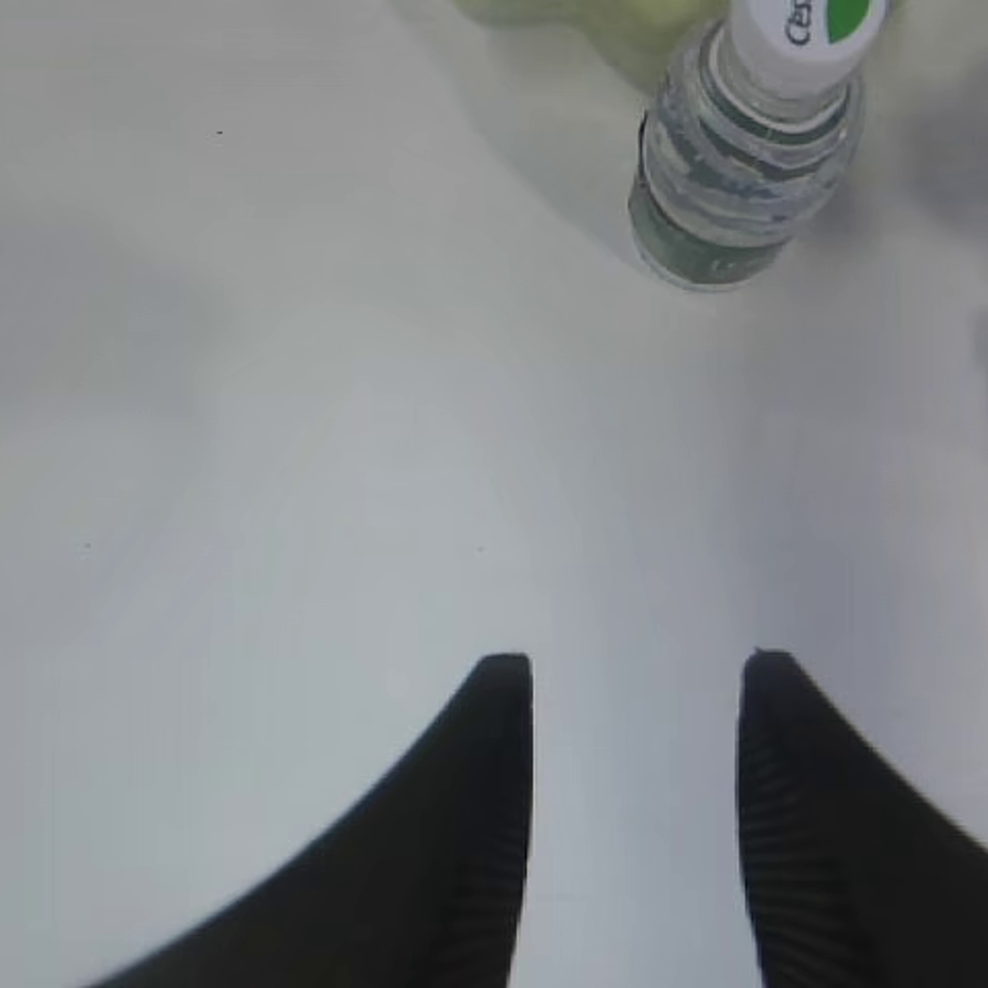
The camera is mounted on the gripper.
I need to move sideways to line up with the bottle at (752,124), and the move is 1.2 inches right.
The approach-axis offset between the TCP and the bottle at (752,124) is 6.6 inches.
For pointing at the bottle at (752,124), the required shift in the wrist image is up.
